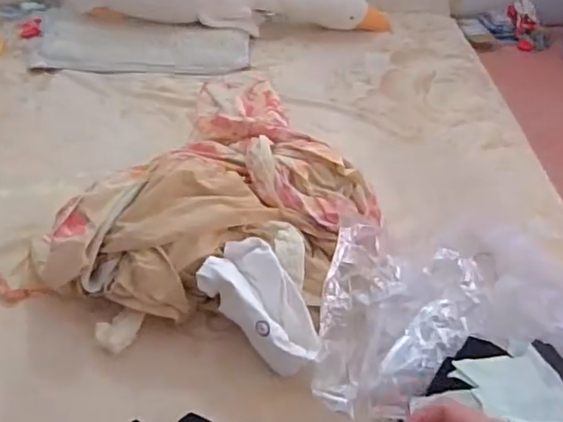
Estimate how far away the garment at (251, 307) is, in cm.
105.4
